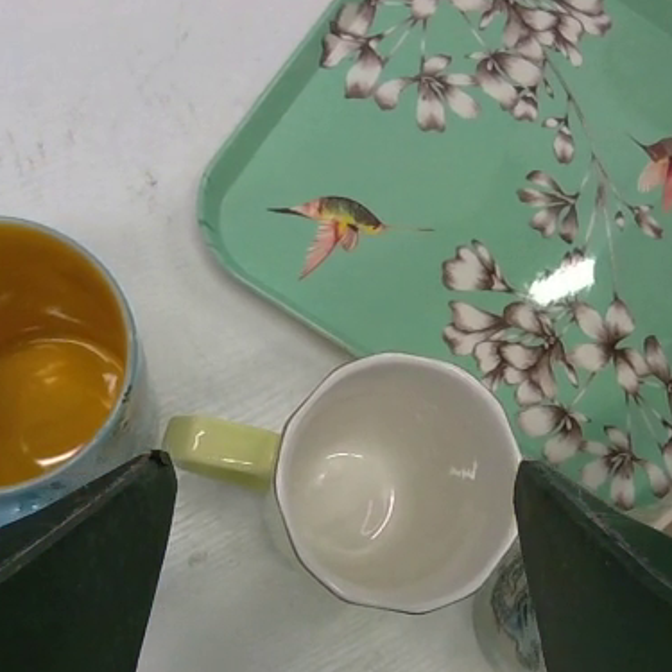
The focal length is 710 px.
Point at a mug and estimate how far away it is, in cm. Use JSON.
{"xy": [386, 475], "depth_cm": 33.4}
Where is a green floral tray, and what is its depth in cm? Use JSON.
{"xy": [452, 180], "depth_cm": 37.7}
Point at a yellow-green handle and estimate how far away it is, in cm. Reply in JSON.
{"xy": [217, 448], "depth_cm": 22.6}
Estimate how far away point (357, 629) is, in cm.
31.9
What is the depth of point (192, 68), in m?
0.363
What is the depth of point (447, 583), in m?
0.224
